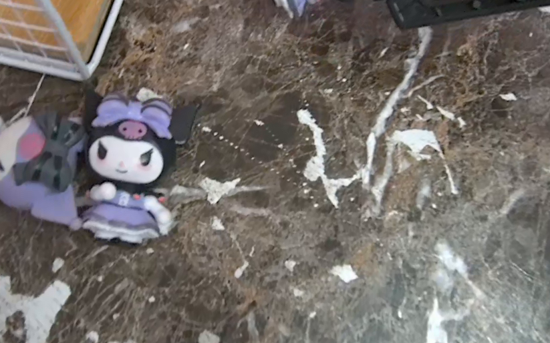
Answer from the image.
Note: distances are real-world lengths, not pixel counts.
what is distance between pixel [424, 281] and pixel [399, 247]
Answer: 1.7 centimeters
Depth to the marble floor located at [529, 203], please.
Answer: 21.9 centimeters
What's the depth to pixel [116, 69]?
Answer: 22.2 centimeters
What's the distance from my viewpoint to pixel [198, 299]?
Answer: 19.5 centimeters
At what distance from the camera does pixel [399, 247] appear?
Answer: 20.8 centimeters
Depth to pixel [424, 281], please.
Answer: 20.5 centimeters
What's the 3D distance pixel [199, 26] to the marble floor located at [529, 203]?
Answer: 18.2 centimeters
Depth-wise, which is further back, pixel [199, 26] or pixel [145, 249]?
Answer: Pixel [199, 26]
